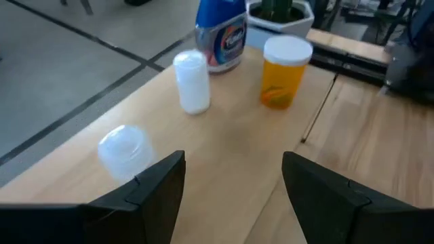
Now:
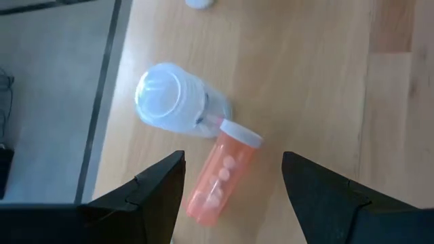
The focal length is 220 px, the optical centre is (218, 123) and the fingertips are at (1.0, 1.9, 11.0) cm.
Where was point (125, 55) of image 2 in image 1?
[115, 110]
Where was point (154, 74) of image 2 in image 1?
[128, 131]
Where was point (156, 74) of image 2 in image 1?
[129, 132]
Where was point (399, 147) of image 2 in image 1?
out of view
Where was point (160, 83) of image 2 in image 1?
[127, 138]
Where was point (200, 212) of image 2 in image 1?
out of view
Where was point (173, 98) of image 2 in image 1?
[129, 151]
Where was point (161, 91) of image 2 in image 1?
[124, 143]
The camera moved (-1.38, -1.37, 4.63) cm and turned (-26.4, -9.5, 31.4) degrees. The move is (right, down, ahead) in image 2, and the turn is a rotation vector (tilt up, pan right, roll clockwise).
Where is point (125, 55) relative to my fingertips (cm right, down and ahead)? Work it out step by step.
In image 1: (115, 110)
Lens distortion: small
Without the rotation = (115, 110) rotated by (26.4, 9.5, -31.4) degrees = (130, 58)
Parallax in x = 130 - 125 = 5 px, too small to triangulate
Estimated depth ~ 20.0 cm
Right of the camera = (x - centre x) * depth / focal length = (125 - 218) * 20.0 / 220 = -8.5 cm
Down from the camera = (y - centre y) * depth / focal length = (55 - 123) * 20.0 / 220 = -6.2 cm
From the fingertips = (right, down, depth) - fingertips = (-8.5, -6.2, 20.0) - (1.0, 1.9, 11.0) = (-9.5, -8.1, 9.0) cm
If I closed now, would that point be between the fingertips? no
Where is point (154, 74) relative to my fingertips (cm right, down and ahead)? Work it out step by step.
In image 1: (128, 131)
Lens distortion: small
Without the rotation = (128, 131) rotated by (26.4, 9.5, -31.4) degrees = (154, 69)
Parallax in y = 69 - 74 = -5 px, too small to triangulate
Estimated depth ~ 10.9 cm
Right of the camera = (x - centre x) * depth / focal length = (154 - 218) * 10.9 / 220 = -3.2 cm
Down from the camera = (y - centre y) * depth / focal length = (74 - 123) * 10.9 / 220 = -2.4 cm
From the fingertips = (right, down, depth) - fingertips = (-3.2, -2.4, 10.9) - (1.0, 1.9, 11.0) = (-4.2, -4.3, -0.1) cm
If I closed now, would that point be between the fingertips? no
